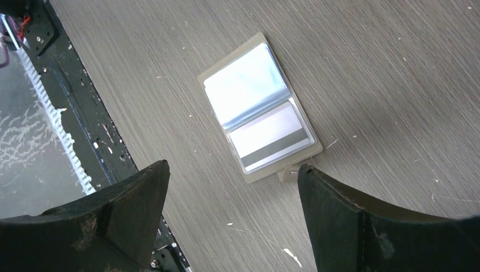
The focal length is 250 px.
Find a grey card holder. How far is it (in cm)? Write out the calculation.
Location: (270, 136)
Edge pixels: (229, 54), (286, 168)
Apparent size = √((286 - 229)² + (168 - 54)²) = 127 px
Actual size ≈ 15.9 cm
Distance from the camera = focal length × actual size / apparent size = 250 × 15.9 / 127 = 31.3 cm
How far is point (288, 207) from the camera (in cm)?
30.2
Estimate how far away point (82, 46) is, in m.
0.414
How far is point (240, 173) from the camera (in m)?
0.322
